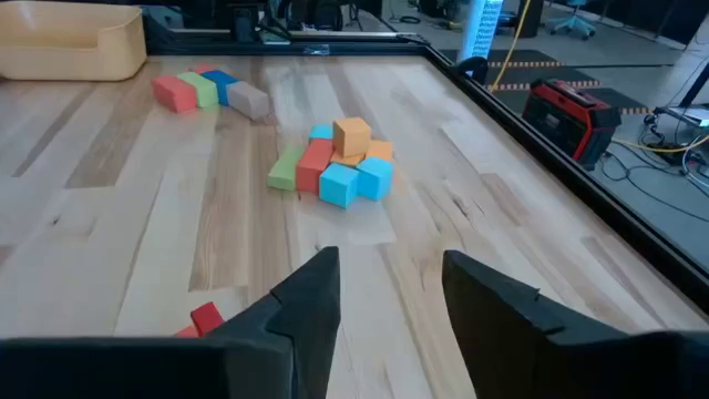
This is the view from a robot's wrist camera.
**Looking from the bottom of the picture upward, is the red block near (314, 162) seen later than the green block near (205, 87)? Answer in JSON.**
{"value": "no"}

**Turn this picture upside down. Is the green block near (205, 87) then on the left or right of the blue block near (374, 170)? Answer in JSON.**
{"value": "right"}

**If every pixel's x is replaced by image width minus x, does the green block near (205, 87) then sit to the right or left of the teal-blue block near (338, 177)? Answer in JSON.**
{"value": "right"}

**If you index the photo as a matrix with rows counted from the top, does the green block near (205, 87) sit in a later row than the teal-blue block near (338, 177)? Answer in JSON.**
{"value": "no"}

